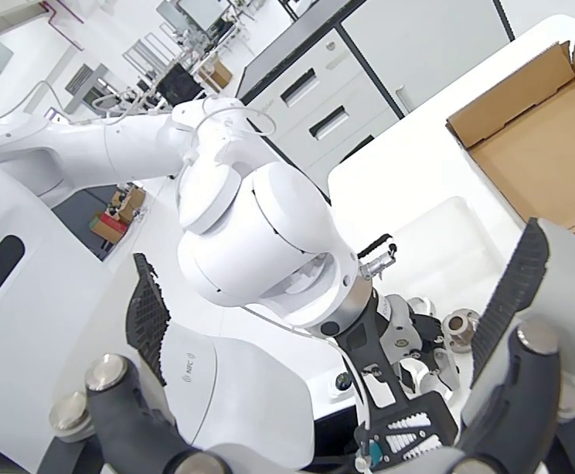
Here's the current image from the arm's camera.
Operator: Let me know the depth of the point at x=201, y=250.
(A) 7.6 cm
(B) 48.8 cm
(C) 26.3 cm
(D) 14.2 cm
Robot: C
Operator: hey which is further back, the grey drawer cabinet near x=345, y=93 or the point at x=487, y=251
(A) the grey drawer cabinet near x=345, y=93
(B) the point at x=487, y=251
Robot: A
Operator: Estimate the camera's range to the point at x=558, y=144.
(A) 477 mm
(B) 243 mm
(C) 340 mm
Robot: A
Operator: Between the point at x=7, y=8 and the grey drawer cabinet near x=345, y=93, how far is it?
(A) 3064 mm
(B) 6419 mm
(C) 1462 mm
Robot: B
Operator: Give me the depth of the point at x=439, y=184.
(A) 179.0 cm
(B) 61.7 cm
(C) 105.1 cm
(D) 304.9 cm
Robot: B
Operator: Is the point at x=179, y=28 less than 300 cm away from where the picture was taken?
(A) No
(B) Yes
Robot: A
